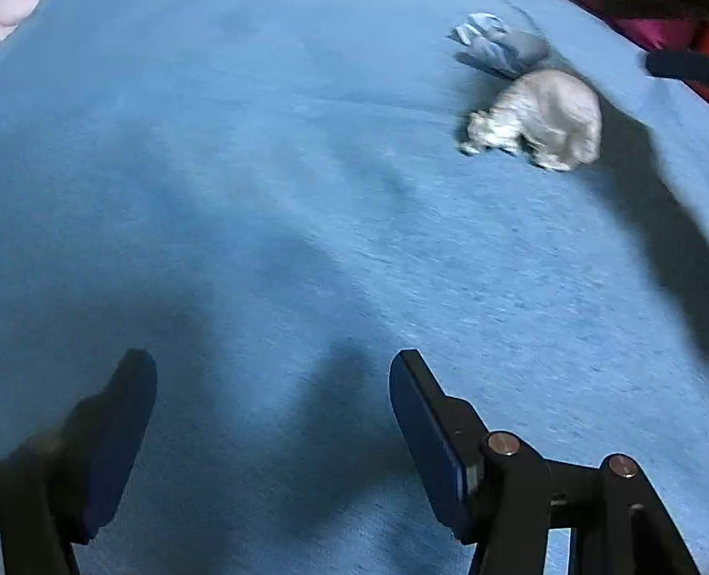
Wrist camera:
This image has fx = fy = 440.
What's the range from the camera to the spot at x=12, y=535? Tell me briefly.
44 millimetres or so.
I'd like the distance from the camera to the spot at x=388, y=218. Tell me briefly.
The spot at x=388, y=218 sits about 200 millimetres away.
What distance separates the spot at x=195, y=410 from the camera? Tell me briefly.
It's roughly 144 millimetres from the lens.
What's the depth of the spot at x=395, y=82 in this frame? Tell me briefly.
Approximately 266 millimetres.
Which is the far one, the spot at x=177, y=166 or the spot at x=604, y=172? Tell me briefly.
It would be the spot at x=604, y=172.
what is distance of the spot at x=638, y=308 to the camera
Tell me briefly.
The spot at x=638, y=308 sits about 188 millimetres away.
